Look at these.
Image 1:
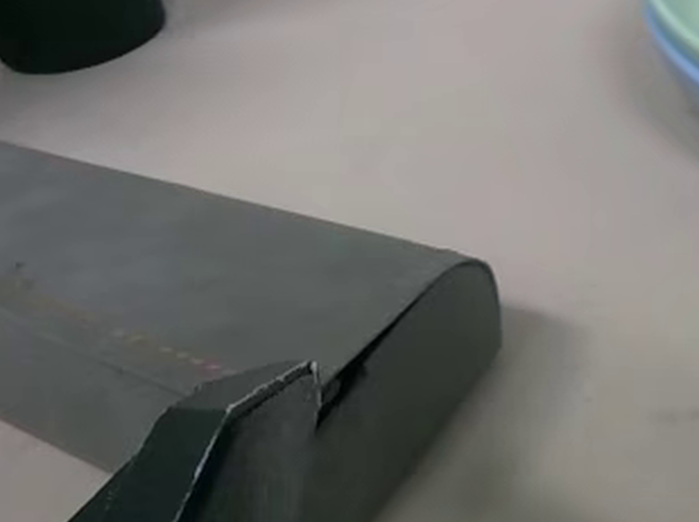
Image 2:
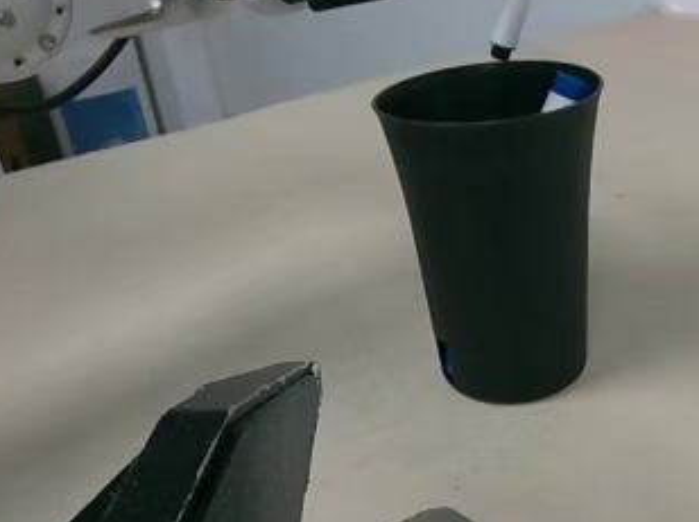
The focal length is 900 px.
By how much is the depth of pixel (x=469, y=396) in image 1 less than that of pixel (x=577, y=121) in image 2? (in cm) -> 12.8
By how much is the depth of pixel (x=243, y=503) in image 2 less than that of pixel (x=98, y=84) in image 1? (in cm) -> 22.5
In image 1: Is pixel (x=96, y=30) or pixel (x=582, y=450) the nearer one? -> pixel (x=582, y=450)
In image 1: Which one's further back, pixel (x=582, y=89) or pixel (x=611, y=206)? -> pixel (x=582, y=89)
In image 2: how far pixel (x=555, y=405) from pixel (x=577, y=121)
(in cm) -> 10.6
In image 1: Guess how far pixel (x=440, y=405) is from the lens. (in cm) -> 15.0
